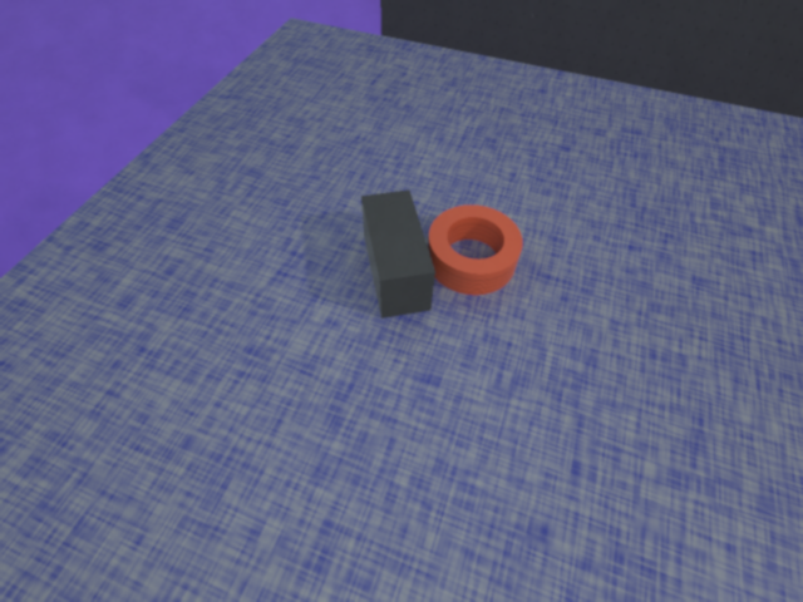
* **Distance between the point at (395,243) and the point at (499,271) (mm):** 57 millimetres
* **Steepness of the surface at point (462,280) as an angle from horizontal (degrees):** 90°
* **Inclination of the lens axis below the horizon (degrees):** 55°
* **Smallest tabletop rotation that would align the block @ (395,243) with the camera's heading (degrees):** 12°
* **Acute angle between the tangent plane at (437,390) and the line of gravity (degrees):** 90°
